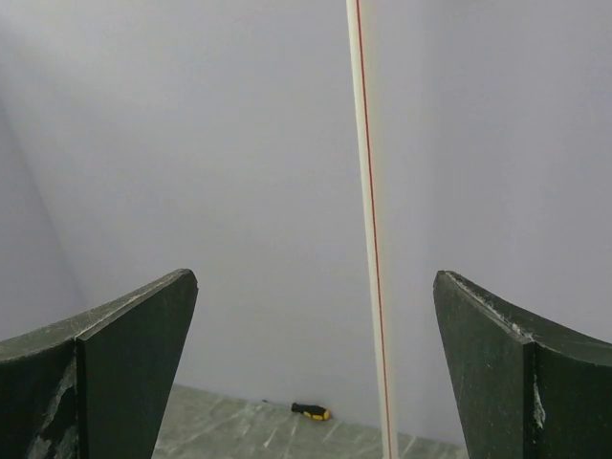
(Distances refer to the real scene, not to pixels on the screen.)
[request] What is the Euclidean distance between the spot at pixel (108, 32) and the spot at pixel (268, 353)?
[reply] 659 millimeters
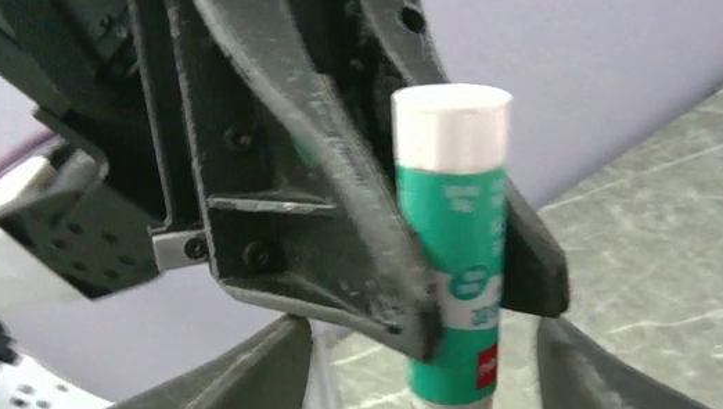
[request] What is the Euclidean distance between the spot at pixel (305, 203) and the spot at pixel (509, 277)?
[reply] 52 millimeters
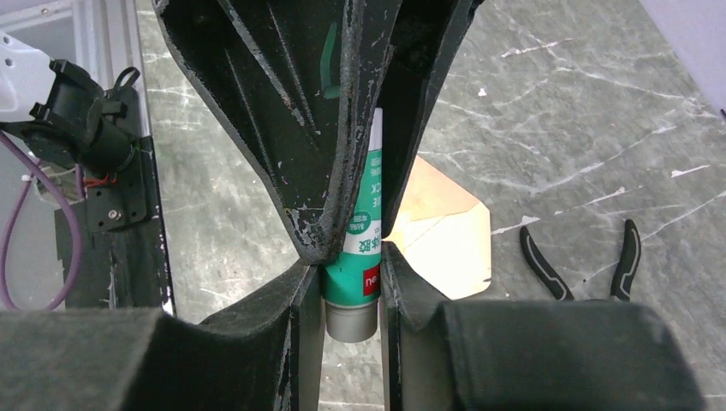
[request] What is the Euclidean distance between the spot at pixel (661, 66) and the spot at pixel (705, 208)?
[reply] 199 millimeters
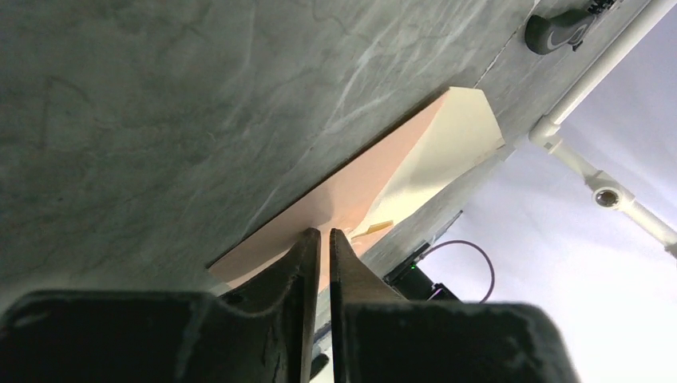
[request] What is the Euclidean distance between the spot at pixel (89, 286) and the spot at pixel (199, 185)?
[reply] 32 millimeters
